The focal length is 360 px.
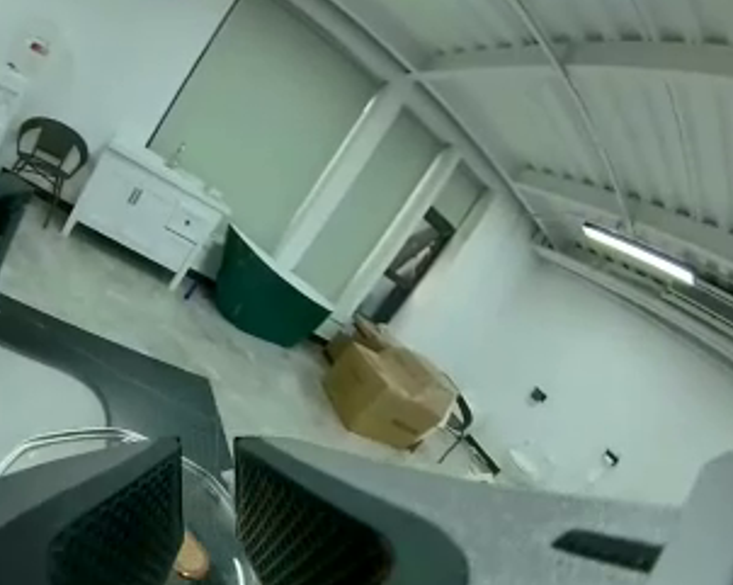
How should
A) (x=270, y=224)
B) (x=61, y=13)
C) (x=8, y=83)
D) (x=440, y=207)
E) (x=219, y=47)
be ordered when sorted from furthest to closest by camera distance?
(x=440, y=207) > (x=270, y=224) > (x=219, y=47) > (x=61, y=13) > (x=8, y=83)

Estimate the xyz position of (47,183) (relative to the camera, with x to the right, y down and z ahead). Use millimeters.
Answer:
(-2384, -854, 1996)

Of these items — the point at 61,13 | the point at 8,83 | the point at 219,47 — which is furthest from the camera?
the point at 219,47

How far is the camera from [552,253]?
16.474 feet

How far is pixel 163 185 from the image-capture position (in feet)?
7.309

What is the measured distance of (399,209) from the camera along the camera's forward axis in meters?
4.060

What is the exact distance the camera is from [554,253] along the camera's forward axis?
4997 millimetres

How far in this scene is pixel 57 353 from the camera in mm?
363

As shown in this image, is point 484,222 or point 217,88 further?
point 484,222

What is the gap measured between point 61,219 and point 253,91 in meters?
1.988

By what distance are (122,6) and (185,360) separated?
2761mm

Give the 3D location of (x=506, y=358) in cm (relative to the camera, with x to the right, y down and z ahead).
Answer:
(184.8, 85.0, 510.0)

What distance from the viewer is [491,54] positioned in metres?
2.659

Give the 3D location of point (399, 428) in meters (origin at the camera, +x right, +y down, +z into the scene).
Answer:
(0.297, 1.079, 3.022)

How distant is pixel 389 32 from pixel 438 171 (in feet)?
4.998

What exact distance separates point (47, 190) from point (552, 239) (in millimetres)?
5835

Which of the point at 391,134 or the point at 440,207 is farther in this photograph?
the point at 440,207

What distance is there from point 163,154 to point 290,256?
154.4 centimetres

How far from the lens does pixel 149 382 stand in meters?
0.470

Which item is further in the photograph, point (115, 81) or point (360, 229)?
point (360, 229)

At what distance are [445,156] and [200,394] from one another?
400.6 cm

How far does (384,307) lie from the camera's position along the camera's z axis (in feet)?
15.311

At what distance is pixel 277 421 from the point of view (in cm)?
217.9
